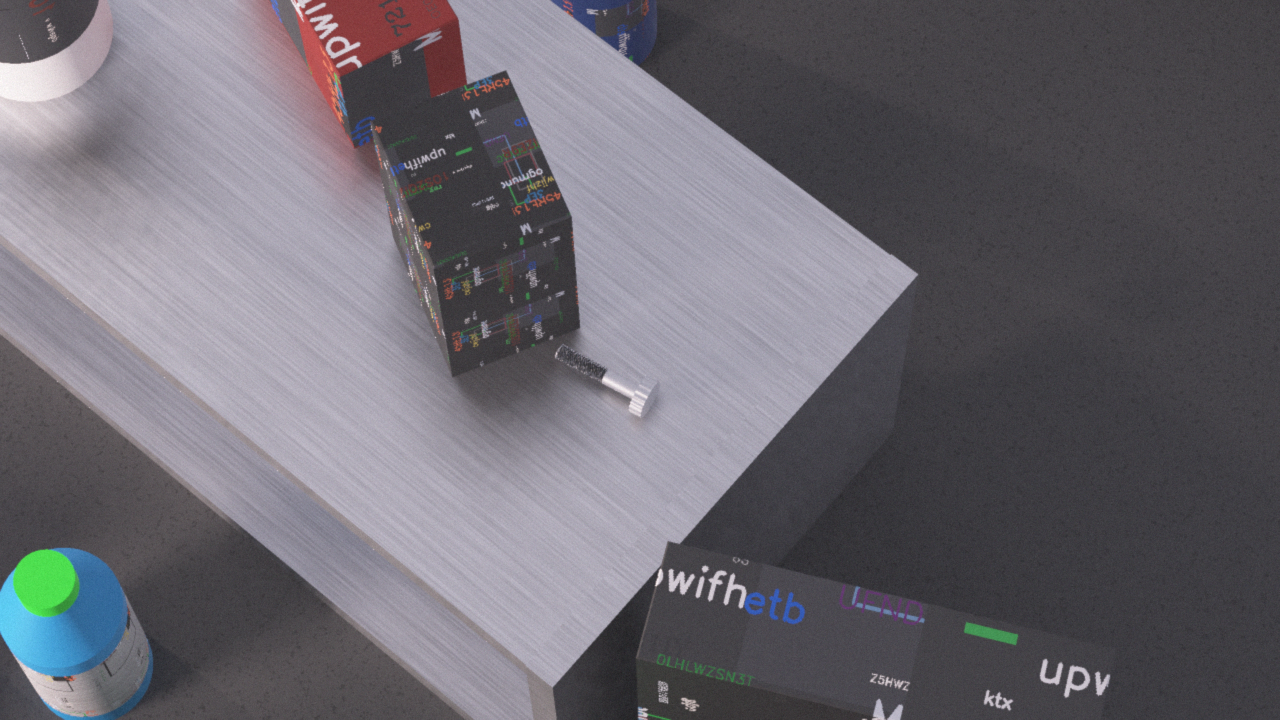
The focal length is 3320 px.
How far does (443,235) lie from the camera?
4.762 feet

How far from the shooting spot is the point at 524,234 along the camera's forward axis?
1.452 metres

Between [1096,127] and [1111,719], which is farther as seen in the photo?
[1096,127]

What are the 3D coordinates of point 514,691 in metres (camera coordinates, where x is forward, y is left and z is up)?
(1.707, 0.065, -0.170)

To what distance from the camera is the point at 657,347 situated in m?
1.568

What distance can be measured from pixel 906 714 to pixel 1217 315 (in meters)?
0.459

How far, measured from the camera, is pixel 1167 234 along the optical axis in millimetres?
1817

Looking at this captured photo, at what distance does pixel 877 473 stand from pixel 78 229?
17.68 inches

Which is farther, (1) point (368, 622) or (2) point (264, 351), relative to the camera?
(1) point (368, 622)

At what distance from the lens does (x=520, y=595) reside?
152.3 centimetres

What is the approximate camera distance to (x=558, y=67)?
5.331 ft

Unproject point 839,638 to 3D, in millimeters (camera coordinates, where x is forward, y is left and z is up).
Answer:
(1438, -86, -121)

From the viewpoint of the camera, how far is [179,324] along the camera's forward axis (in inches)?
62.04

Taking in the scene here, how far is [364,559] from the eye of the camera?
1.735 metres

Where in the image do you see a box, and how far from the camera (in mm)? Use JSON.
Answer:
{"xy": [479, 222], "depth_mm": 1454}

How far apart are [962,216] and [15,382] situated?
1.717 feet

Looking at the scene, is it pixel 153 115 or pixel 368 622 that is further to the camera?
pixel 368 622

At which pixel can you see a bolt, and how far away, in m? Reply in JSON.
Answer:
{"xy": [614, 380], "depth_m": 1.548}

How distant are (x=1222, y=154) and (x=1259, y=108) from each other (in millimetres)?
36
